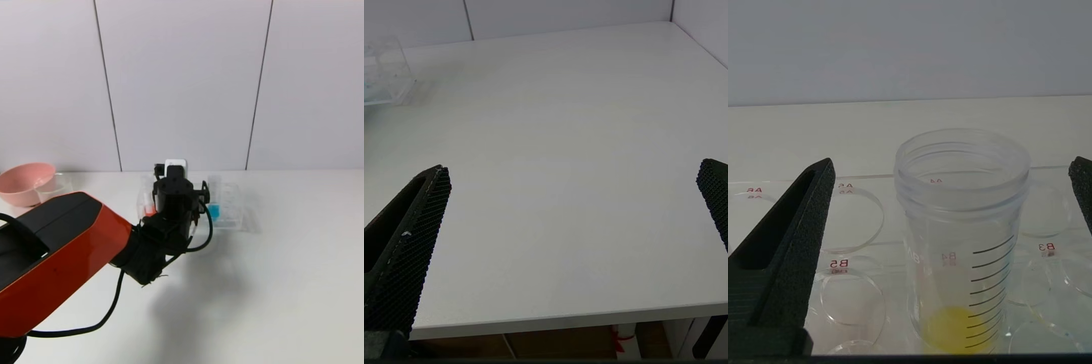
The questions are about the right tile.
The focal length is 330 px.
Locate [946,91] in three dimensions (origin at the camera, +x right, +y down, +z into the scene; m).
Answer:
(0.034, -0.082, 0.294)

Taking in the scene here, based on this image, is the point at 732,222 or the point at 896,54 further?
the point at 896,54

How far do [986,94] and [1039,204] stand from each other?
128 millimetres

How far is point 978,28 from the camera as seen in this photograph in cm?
25.2

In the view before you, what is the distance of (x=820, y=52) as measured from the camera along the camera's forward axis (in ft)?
0.871

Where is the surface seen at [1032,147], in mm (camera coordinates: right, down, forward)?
(97, -28, 253)

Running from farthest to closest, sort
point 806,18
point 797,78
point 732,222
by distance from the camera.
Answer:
1. point 797,78
2. point 806,18
3. point 732,222

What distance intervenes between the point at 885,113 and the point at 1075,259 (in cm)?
19.0

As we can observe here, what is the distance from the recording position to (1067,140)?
0.258m

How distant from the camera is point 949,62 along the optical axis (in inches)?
10.76

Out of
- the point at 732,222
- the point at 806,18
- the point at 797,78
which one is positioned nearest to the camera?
the point at 732,222

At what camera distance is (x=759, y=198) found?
22.8cm

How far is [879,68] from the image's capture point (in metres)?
0.277

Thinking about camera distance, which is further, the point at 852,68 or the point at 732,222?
the point at 852,68

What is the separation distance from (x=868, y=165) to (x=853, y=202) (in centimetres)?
3.7

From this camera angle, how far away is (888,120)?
28.2cm

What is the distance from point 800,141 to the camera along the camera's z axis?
267mm

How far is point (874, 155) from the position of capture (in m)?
0.253

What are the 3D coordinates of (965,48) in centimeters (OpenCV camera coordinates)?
(4.6, -10.9, 26.4)

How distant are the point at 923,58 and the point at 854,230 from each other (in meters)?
0.155

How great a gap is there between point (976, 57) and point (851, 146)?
0.128 meters

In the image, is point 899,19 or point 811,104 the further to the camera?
point 811,104

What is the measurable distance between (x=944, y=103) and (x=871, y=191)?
4.66 inches
